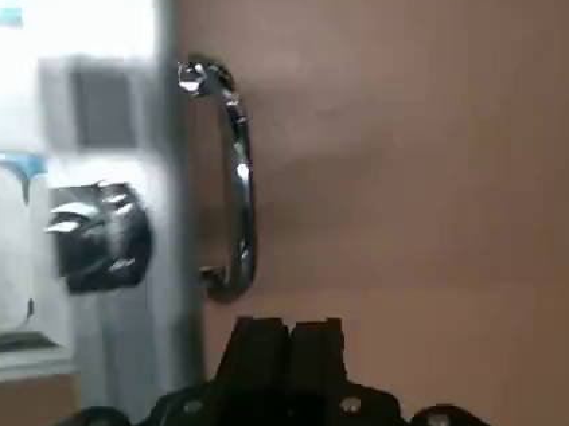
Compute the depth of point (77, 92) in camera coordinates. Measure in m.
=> Point (77, 92) sits about 0.145 m away.
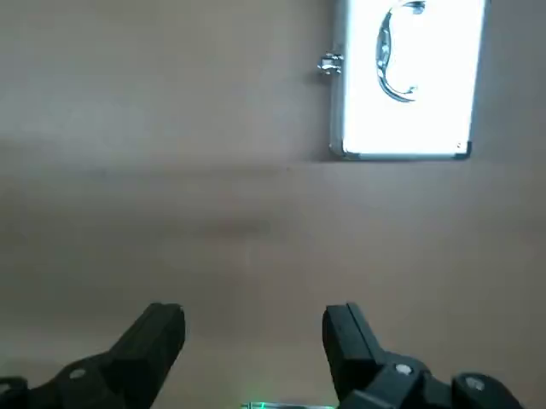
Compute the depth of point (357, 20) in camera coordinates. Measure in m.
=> Point (357, 20) sits about 0.429 m away.
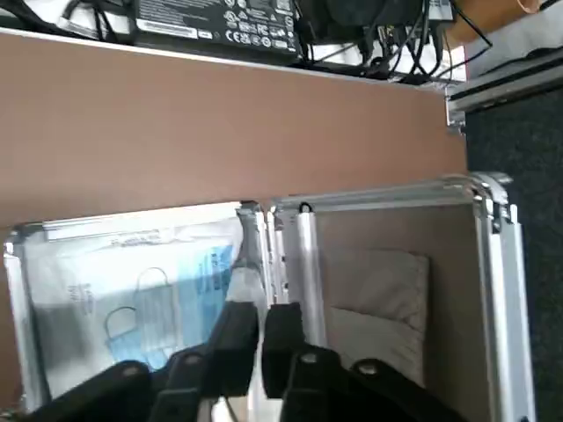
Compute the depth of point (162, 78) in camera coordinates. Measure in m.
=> Point (162, 78) sits about 0.345 m away.
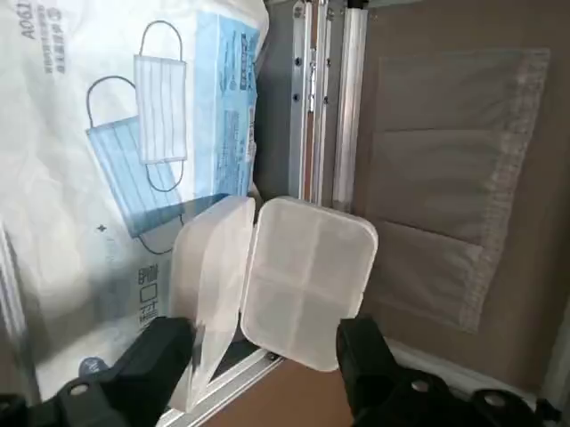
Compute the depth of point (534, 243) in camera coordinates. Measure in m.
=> Point (534, 243) sits about 0.180 m away.
